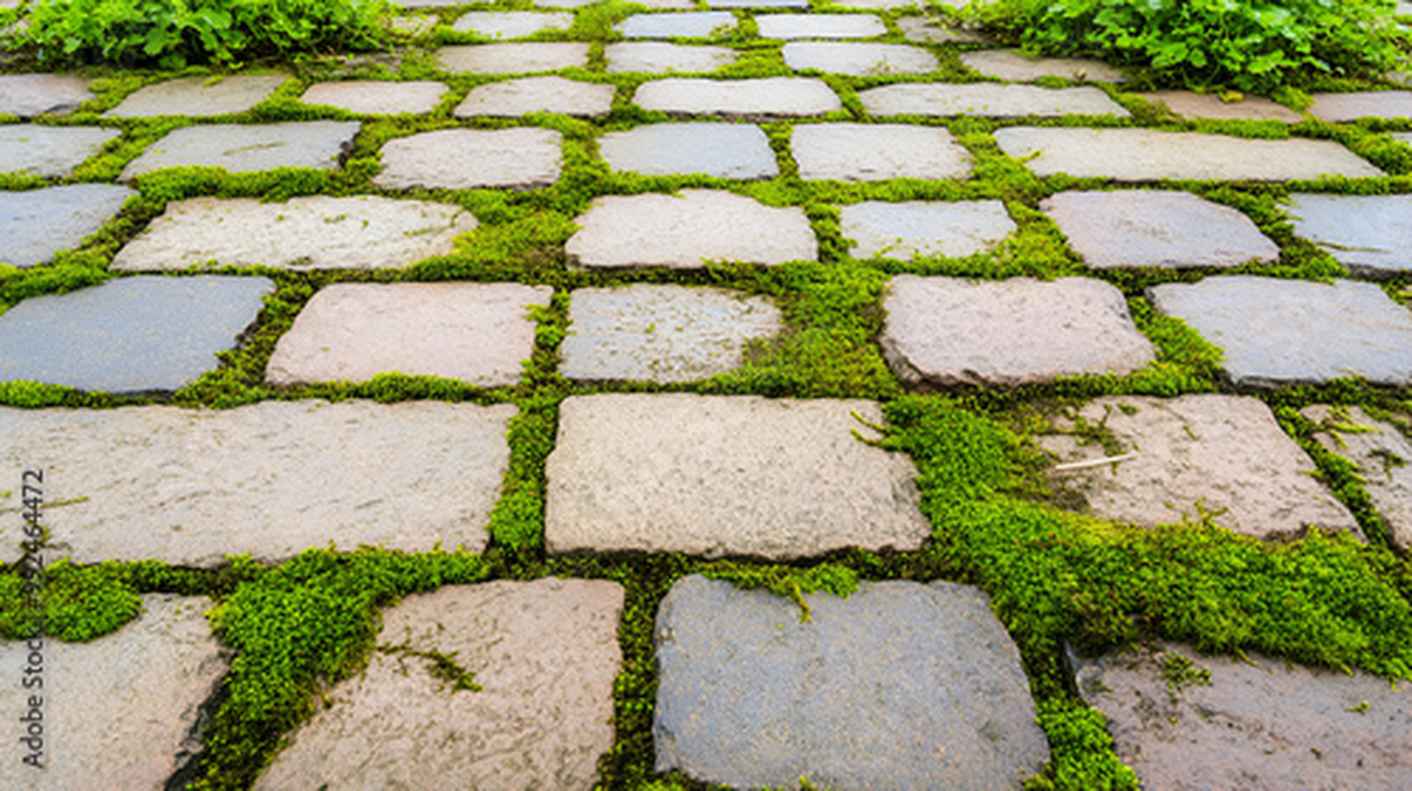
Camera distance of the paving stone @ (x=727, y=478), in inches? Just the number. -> 21.7
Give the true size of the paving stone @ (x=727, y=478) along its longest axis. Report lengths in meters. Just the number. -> 0.200
